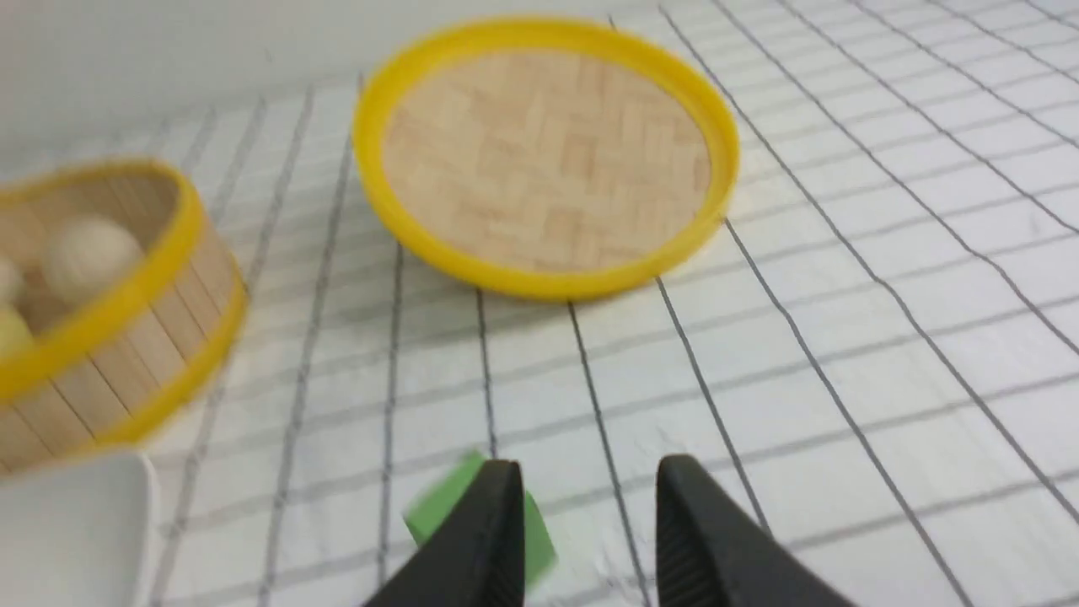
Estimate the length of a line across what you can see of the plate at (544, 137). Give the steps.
Real size ~ 21.2 cm
Edge pixels: (356, 159), (738, 159)
Size in the image = 738 - 356 = 382 px
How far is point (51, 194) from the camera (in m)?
0.51
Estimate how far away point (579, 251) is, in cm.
41.0
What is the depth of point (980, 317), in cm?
32.8
